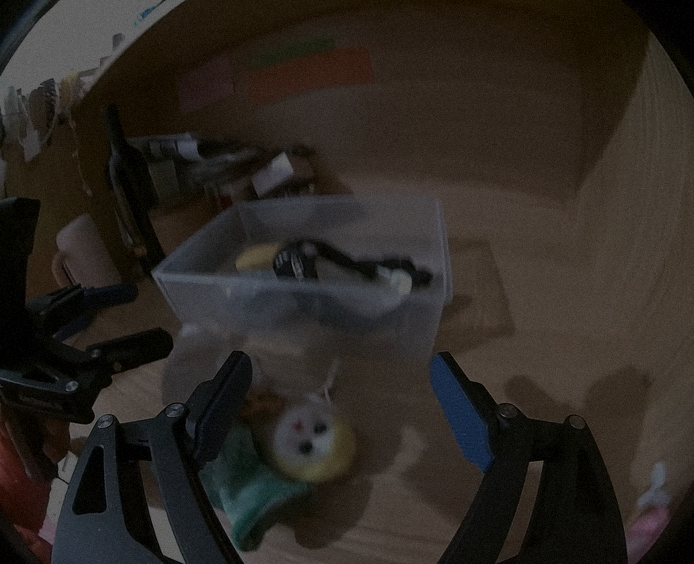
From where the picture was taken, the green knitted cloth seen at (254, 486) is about 102 mm away.
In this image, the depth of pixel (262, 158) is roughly 344 mm.
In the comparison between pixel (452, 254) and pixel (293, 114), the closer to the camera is pixel (452, 254).
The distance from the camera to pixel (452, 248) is 313 mm.
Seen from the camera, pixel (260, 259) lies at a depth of 278 mm.
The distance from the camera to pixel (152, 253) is 326 mm.
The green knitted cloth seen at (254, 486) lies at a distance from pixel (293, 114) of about 450 mm.
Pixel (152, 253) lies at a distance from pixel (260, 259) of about 201 mm.
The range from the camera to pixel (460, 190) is 352 mm.
